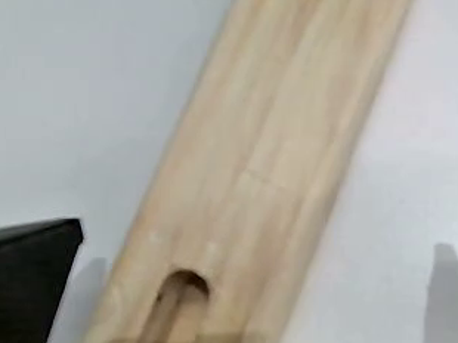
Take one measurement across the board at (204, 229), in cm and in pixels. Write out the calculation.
Physical size ≈ 3.9 cm
Opposite edges: (142, 204), (305, 271)
Apparent size = sqrt((305 - 142)^2 + (271 - 204)^2) = 176 px
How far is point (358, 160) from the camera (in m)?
0.12
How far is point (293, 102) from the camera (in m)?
0.10
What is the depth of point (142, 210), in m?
0.10
